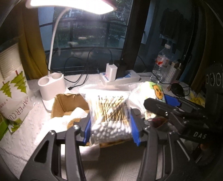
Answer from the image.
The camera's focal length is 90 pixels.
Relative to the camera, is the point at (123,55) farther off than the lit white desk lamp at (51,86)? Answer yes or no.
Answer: Yes.
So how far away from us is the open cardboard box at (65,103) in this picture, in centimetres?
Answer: Approx. 19.2 centimetres.
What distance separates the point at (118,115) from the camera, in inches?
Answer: Approx. 3.9 inches.
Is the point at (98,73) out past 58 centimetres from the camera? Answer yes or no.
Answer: No.
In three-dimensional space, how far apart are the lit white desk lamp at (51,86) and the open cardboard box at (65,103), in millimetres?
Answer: Approx. 73 millimetres.
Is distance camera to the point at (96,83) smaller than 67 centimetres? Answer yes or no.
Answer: Yes.
